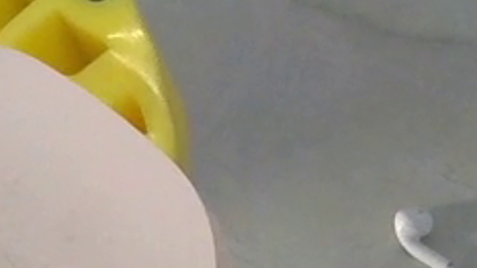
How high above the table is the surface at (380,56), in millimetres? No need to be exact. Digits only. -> 0
